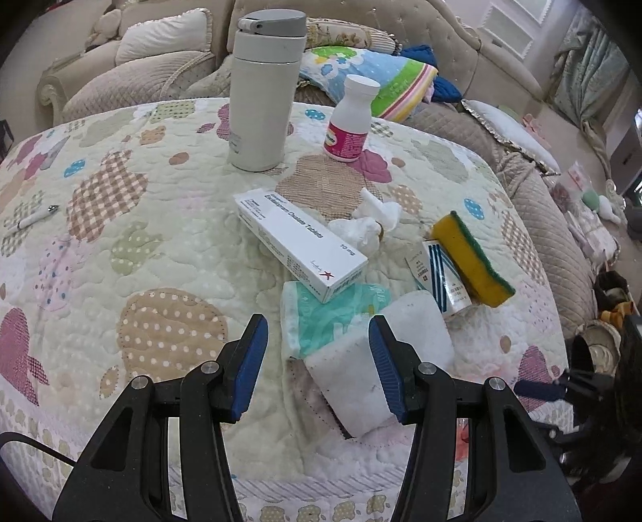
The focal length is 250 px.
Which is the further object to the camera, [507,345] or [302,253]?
[507,345]

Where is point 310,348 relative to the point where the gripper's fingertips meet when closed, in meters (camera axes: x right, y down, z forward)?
(-0.004, 0.020, 0.020)

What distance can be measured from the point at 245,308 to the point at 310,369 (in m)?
0.079

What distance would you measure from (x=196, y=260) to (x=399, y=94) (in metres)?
0.914

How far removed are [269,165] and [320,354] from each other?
8.22 inches

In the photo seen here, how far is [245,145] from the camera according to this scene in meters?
0.223

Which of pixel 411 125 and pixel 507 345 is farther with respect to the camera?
pixel 411 125

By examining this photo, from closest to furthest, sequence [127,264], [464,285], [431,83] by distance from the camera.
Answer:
[127,264] → [464,285] → [431,83]

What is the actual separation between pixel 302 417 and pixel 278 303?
87 millimetres

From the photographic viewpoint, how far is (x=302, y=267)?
0.157 meters

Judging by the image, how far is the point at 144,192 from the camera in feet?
0.688

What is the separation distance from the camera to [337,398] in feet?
0.388

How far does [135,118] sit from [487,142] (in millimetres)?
1385

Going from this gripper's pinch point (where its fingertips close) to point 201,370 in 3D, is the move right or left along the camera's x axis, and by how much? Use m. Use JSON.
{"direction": "left", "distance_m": 0.041}

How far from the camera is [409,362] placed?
83 mm

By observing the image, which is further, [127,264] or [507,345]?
[507,345]

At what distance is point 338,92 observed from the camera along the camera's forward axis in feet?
2.245

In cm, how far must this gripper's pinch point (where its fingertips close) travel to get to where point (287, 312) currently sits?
3.3

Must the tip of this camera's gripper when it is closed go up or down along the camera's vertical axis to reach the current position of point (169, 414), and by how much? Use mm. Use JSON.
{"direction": "down", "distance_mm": 18}

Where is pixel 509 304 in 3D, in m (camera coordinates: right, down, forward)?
(0.239, 0.053, 0.237)

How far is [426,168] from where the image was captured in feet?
1.093

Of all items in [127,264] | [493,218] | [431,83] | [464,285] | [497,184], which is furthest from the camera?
[431,83]

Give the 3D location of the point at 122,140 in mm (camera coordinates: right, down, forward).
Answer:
(-288, -180, 246)

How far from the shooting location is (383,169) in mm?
303

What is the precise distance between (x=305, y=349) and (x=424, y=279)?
4.93 inches

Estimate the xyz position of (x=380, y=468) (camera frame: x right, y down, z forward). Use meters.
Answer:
(0.046, 0.152, 0.131)

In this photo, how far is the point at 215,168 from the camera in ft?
0.804
